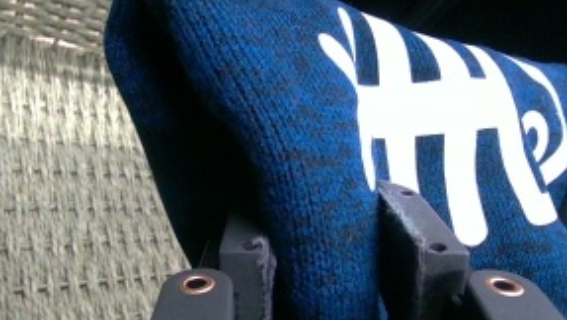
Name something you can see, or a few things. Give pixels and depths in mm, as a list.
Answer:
- knit garment (342, 151): 87 mm
- basket wall (16, 190): 248 mm

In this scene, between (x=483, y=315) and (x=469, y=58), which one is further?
(x=469, y=58)

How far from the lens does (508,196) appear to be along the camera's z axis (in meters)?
0.153

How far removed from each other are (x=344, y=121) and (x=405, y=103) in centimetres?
4.8

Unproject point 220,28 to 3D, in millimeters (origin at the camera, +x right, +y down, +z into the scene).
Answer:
(-12, -25, 84)

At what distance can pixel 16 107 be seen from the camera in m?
0.280

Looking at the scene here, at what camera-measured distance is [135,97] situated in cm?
9.5

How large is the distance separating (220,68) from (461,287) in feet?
0.192

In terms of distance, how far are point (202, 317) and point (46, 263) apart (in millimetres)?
213

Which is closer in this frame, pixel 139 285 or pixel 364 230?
pixel 364 230

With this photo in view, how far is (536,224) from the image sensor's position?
15.6 cm

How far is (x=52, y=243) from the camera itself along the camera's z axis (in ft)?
0.793

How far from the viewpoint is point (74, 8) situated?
313mm

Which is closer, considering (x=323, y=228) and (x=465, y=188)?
(x=323, y=228)

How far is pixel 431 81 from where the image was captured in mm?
140

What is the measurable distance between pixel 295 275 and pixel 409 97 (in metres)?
0.076

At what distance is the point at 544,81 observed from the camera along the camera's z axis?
0.635 ft

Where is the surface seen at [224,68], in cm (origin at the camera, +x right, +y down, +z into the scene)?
(-1.1, -1.7, 8.2)
